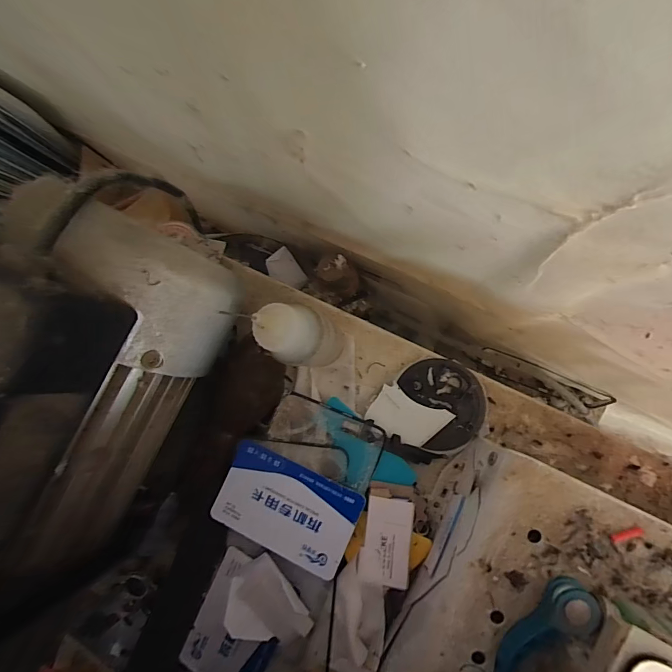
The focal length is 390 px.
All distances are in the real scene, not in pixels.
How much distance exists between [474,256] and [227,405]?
18.1 cm

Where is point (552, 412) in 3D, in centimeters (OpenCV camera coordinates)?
(13.8, 4.8, 24.5)

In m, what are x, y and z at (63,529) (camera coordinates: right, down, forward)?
(-0.128, 0.091, 0.181)

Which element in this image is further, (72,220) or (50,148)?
(50,148)

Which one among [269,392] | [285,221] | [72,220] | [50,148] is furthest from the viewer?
[50,148]

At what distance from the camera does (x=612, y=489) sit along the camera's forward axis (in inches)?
9.11

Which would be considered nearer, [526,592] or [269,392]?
[526,592]

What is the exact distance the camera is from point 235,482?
0.244 metres

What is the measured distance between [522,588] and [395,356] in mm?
141

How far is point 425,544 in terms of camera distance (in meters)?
0.234

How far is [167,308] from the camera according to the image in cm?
16.7

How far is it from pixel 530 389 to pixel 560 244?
1.206ft

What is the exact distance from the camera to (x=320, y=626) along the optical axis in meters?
0.237

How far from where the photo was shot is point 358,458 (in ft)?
0.805

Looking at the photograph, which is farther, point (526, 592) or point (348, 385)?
point (348, 385)

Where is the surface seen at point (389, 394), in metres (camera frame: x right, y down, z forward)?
(0.035, 0.038, 0.251)

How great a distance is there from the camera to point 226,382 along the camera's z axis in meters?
0.245

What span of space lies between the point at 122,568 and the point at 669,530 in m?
0.324

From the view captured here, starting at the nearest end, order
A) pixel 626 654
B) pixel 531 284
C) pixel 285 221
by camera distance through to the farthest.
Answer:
pixel 626 654 → pixel 531 284 → pixel 285 221

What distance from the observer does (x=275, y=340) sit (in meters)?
0.182

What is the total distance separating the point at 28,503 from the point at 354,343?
0.618 feet

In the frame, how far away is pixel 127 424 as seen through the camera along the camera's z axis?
0.180m

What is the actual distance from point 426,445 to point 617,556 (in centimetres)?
10.7
